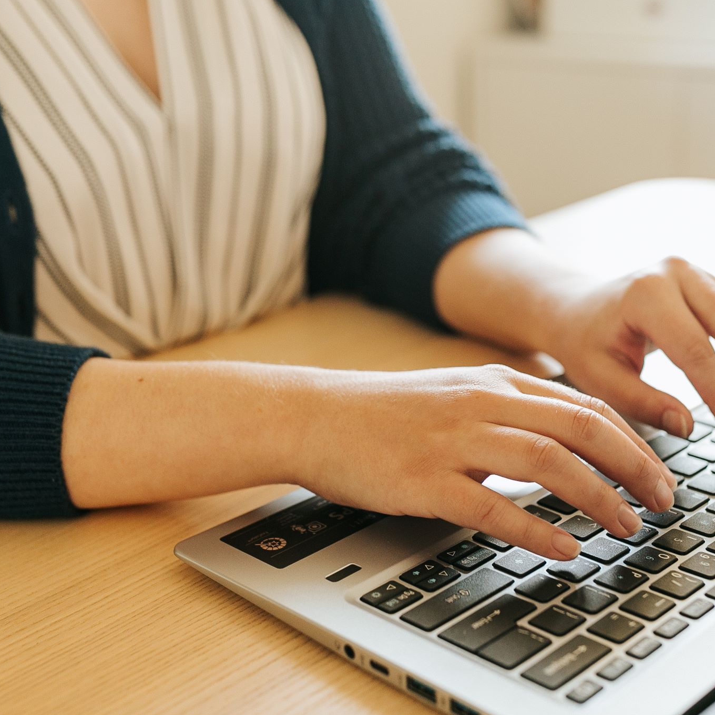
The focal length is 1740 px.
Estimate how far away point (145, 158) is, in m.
1.057
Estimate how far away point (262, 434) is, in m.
0.794
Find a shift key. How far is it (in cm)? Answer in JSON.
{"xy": [457, 600], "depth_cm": 69.4}
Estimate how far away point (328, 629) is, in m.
0.686
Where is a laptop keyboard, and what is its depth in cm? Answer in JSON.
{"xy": [657, 559], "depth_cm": 71.5}
